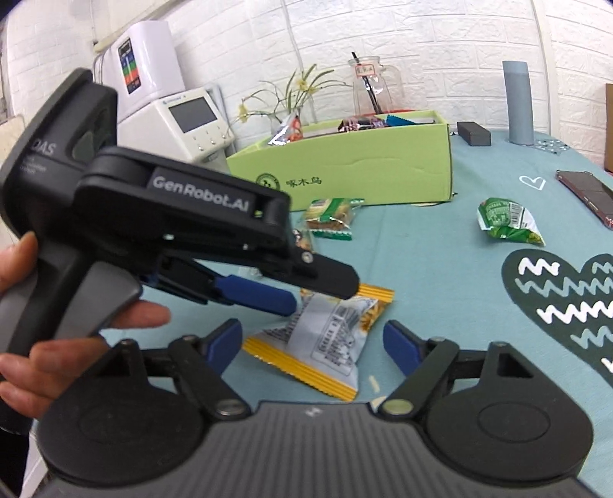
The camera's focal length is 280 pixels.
**Question:** Who is nearer to the camera, the black block @ x=473, y=134 or the surface at x=254, y=385?
**Answer:** the surface at x=254, y=385

**Question:** The grey cylinder @ x=517, y=104 vs the surface at x=351, y=259, which is nearer the lens?
**Answer:** the surface at x=351, y=259

**Question:** what depth is the surface at x=145, y=241 at
**Answer:** 10.2 cm

**Question:** Kindly provide the distance between the surface at x=189, y=169 and the surface at x=145, y=241.
**Answer:** 4.0 cm

